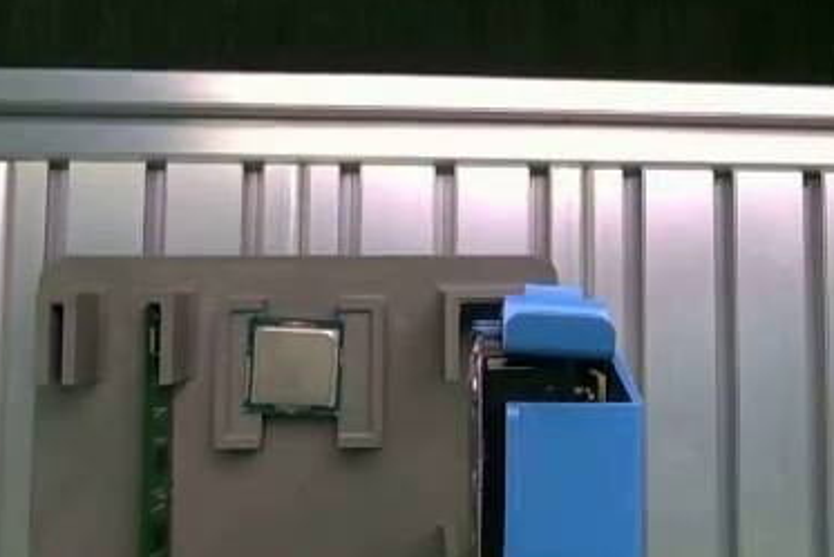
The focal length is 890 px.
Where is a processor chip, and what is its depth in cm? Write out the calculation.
Location: (294, 356)
Endpoints: (292, 415), (296, 321)
Apparent span = √((296 - 292)² + (415 - 321)²) = 94 px
Actual span ≈ 3.6 cm
Depth = focal length × actual span / apparent span = 890 × 3.6 / 94 = 34.1 cm
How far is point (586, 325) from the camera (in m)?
0.138
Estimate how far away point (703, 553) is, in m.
0.366
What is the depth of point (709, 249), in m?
0.376
